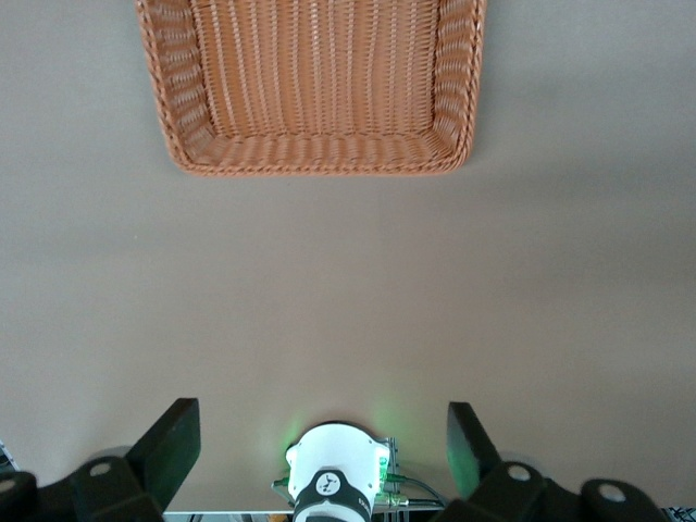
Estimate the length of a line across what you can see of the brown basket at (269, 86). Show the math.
Actual size: about 34.4 cm
Edges: (153, 87), (477, 87)
Size in pixels = 477 - 153 = 324 px
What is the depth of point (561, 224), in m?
0.557
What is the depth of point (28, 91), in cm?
51.7
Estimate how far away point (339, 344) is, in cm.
65.6
